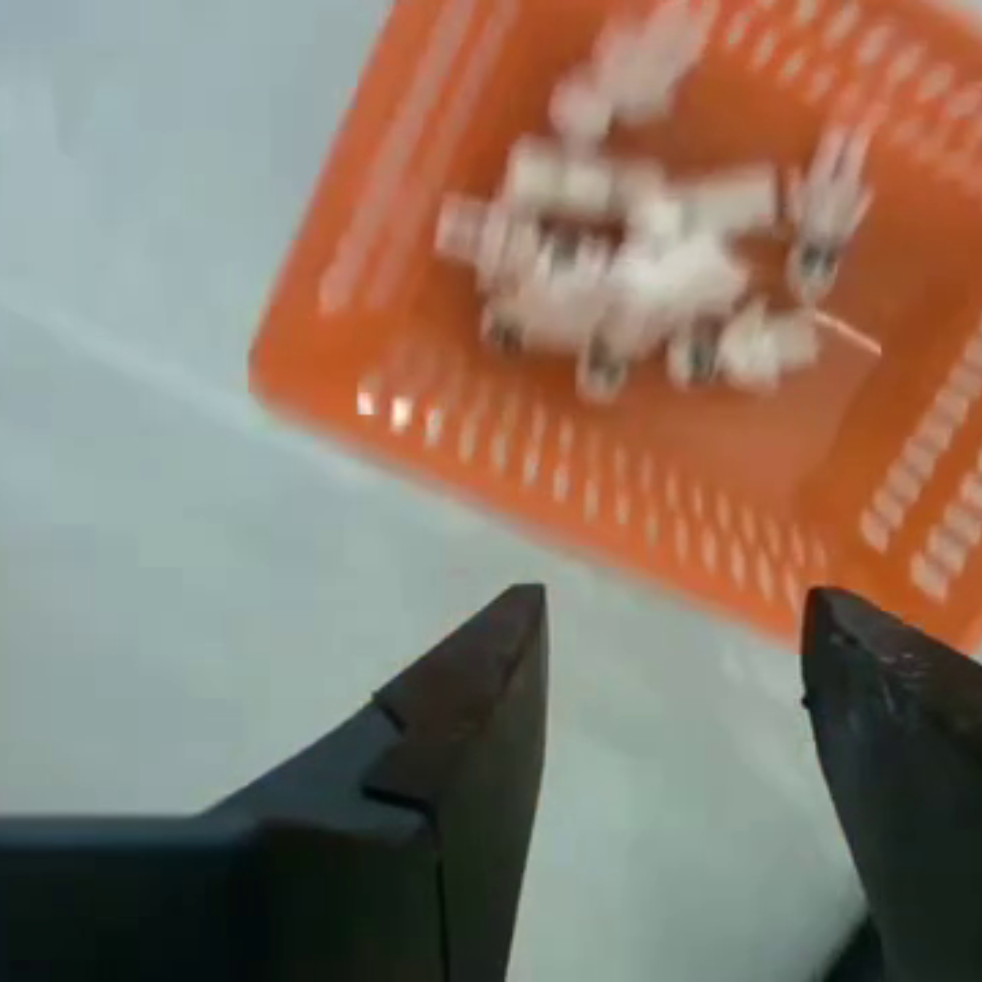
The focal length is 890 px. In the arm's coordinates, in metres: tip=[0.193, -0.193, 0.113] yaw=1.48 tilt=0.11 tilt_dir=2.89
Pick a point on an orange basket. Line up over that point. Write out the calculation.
Orange basket: pixel (882, 481)
Going straight down, the gripper lands at: (651, 457)
Gap right in the image ≈ 0.059 m
Gap up in the image ≈ -0.009 m
Image right, in the arm's axes = (cos(yaw), sin(yaw)) = (cos(1.48), sin(1.48)) = (0.091, 0.996)
Image up, in the arm's axes = (-sin(yaw), cos(yaw)) = (-0.996, 0.091)
Move = gap right * image right + gap up * image up = 0.059 * (0.091, 0.996) + (-0.009) * (-0.996, 0.091) = (0.014, 0.058) m
Target = tip + move = (0.193, -0.193) + (0.014, 0.058) = (0.207, -0.135) m
Length of the move = sqrt(0.014^2 + 0.058^2) = 0.060 m
Lined up already (within 0.02 m)? 0.060 >= 0.02, so no
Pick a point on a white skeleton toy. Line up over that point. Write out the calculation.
White skeleton toy: pixel (827, 192)
Going straight down, the gripper lands at: (651, 457)
Gap right in the image ≈ 0.039 m
Gap up in the image ≈ 0.060 m
Image right, in the arm's axes = (cos(yaw), sin(yaw)) = (cos(1.48), sin(1.48)) = (0.091, 0.996)
Image up, in the arm's axes = (-sin(yaw), cos(yaw)) = (-0.996, 0.091)
Move = gap right * image right + gap up * image up = 0.039 * (0.091, 0.996) + 0.060 * (-0.996, 0.091) = (-0.056, 0.044) m
Target = tip + move = (0.193, -0.193) + (-0.056, 0.044) = (0.137, -0.149) m
Length of the move = sqrt((-0.056)^2 + 0.044^2) = 0.071 m
Lined up already (within 0.02 m)? 0.071 >= 0.02, so no
